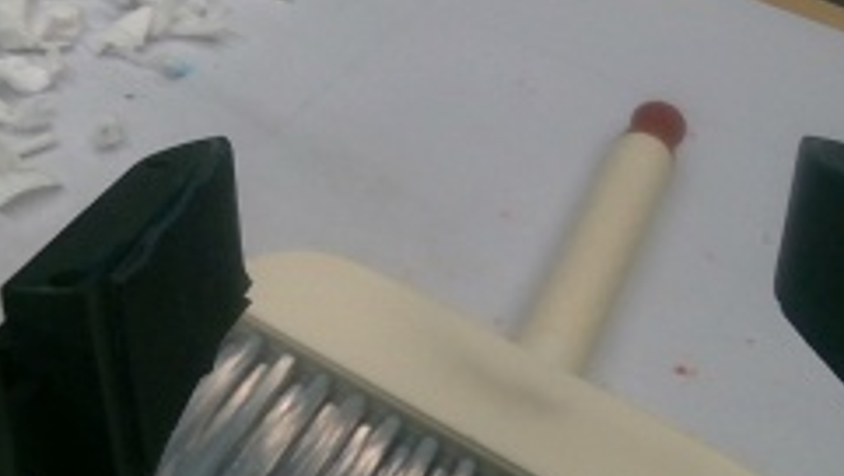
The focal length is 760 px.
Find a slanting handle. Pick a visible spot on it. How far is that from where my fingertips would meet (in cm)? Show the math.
Where the fingertips would meet: at (510, 205), depth ≈ 11.2 cm
Slanting handle: at (572, 306), depth ≈ 23.0 cm
Forward = object depth − fingertip depth = 23.0 − 11.2 = 11.8 cm
Right of the fingertips ≈ 2.8 cm
Down from the fingertips ≈ 3.8 cm
Distance = √(forward² + right² + down²) = √(11.8² + 2.8² + 3.8²) = 12.7 cm
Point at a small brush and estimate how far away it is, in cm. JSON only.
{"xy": [397, 449], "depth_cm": 18.0}
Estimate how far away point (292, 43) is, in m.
0.310
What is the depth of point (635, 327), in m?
0.234
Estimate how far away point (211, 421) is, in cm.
17.6
